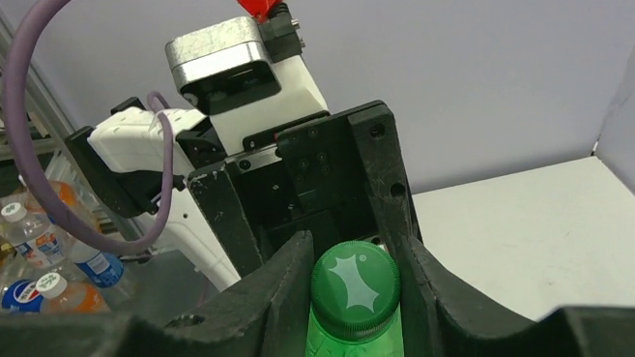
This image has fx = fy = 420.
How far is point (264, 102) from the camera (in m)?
0.211
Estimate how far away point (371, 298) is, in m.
0.129
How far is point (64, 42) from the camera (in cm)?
59.2
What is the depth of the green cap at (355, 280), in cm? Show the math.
True span ≈ 3.1 cm
Opposite edges: (355, 241), (355, 340)
Apparent span = 340 - 241 = 99 px
Depth = focal length * true span / apparent span = 420 * 3.1 / 99 = 13.2 cm
